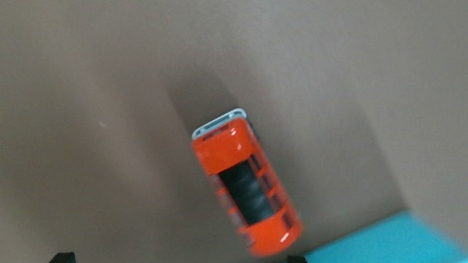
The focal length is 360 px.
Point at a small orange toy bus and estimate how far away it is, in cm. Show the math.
Location: (252, 195)
Endpoints: (219, 200), (274, 171)
Apparent size = √((274 - 219)² + (200 - 171)²) = 62 px
Real size ≈ 4.8 cm
Distance from the camera = focal length × real size / apparent size = 360 × 4.8 / 62 = 27.9 cm
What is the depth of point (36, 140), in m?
0.338
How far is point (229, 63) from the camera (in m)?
0.307
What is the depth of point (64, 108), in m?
0.329
